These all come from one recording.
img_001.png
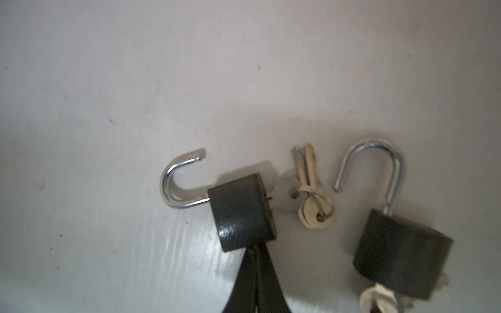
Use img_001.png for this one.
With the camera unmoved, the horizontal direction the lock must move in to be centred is left.
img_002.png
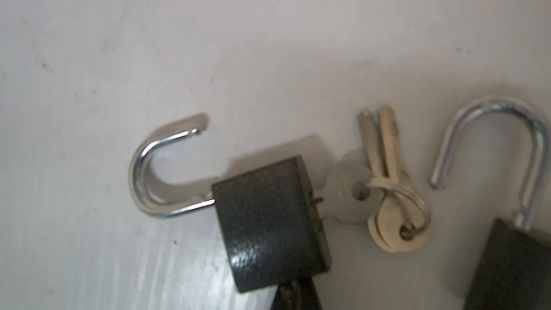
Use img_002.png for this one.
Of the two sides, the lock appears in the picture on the right.
